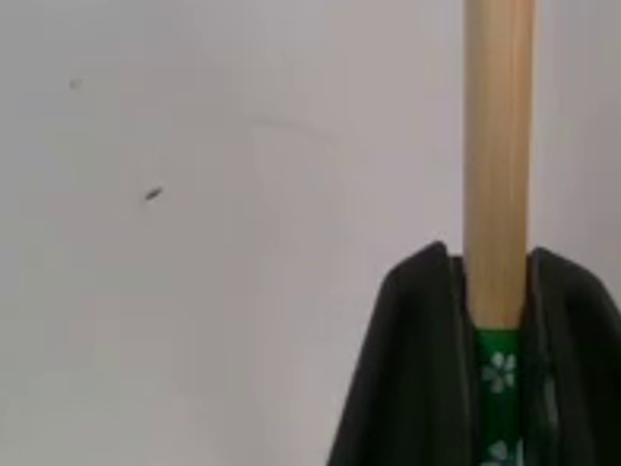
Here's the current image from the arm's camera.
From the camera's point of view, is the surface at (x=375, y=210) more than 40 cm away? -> no
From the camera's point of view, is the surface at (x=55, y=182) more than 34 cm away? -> no
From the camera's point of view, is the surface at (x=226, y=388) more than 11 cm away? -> yes
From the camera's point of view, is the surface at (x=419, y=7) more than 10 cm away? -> yes
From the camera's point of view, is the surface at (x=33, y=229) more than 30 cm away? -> no
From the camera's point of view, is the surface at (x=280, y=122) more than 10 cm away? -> yes
